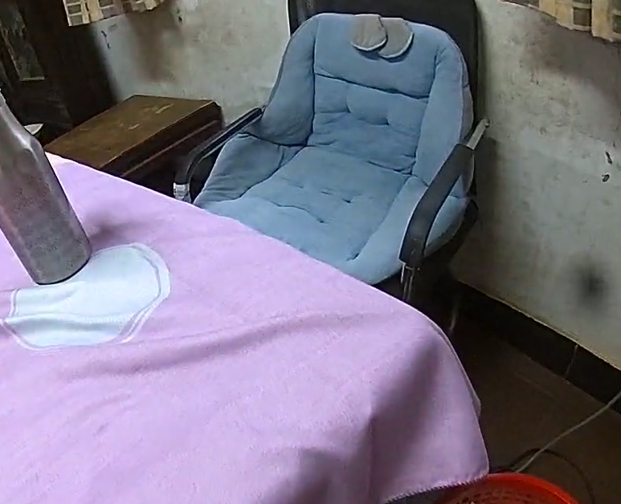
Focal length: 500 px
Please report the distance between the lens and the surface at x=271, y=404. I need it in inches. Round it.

11 inches.

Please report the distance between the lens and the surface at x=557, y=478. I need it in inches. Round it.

38 inches.

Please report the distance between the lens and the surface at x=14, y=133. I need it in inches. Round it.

15 inches.

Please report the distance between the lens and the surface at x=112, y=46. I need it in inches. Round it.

68 inches.

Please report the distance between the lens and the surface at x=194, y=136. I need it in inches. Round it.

60 inches.

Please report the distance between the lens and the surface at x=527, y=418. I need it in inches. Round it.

43 inches.

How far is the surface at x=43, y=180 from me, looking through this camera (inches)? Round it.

16 inches.

